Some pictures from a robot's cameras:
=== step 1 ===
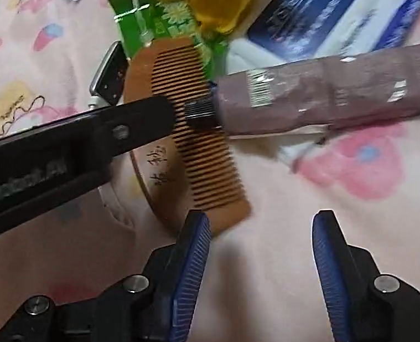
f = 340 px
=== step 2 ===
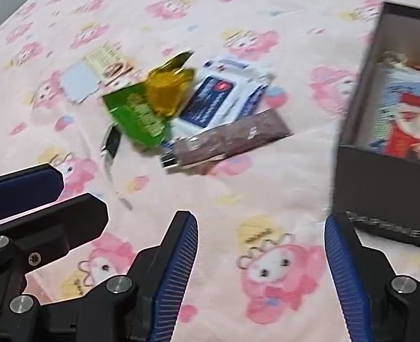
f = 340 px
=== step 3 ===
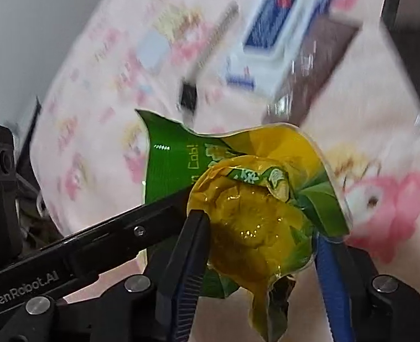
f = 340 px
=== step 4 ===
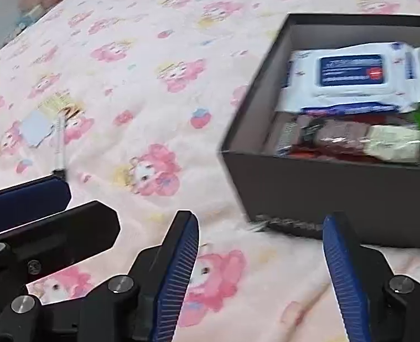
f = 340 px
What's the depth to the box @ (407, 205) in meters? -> 0.221 metres
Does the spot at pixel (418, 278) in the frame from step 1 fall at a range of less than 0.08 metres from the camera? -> No
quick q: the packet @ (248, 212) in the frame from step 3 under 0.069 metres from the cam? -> No
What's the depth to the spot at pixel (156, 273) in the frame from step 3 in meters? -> 0.081 metres
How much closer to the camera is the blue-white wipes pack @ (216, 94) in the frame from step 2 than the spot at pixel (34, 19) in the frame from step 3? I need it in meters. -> 1.382 metres
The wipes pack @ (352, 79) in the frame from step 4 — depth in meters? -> 0.328 metres
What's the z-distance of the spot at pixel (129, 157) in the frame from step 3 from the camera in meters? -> 0.411 metres
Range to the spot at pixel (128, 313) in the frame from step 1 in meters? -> 0.075 metres
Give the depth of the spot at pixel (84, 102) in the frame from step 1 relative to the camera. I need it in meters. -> 0.218 metres
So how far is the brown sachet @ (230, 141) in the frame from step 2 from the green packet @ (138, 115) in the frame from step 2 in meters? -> 0.136 metres
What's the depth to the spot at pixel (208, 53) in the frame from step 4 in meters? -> 0.554 metres
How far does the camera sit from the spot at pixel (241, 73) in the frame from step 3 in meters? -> 0.352 metres
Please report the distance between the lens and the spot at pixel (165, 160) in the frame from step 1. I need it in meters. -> 0.162 metres
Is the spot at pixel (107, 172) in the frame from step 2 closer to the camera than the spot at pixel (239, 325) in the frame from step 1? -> No
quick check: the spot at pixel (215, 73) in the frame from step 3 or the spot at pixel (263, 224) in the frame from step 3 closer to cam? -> The spot at pixel (263, 224) in the frame from step 3
